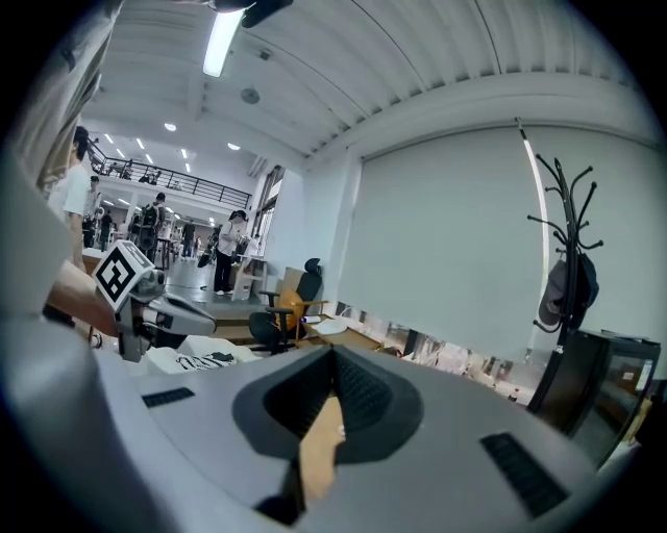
the spot at pixel column 245, row 303 or the spot at pixel column 422, row 131 in front:
the spot at pixel column 422, row 131
more remote of the spot at pixel column 244, row 339 and the spot at pixel column 196, row 203:
the spot at pixel column 196, row 203
estimated depth of the spot at pixel column 328, row 196:
1.98 metres
